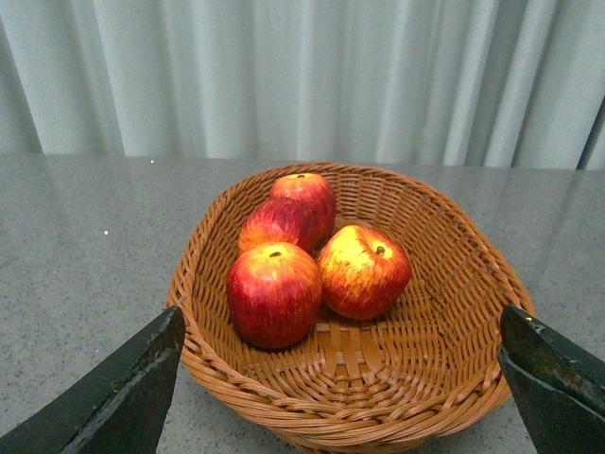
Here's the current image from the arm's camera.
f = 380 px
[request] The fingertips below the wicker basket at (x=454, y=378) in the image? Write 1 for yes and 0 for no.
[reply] 0
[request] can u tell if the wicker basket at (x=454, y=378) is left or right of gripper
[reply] Right
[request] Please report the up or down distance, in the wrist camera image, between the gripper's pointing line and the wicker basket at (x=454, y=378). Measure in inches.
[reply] Down by 5.1 inches
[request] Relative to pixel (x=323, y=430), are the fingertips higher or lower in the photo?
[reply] Higher
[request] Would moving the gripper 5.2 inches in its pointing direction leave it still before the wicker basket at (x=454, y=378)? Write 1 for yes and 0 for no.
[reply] 0
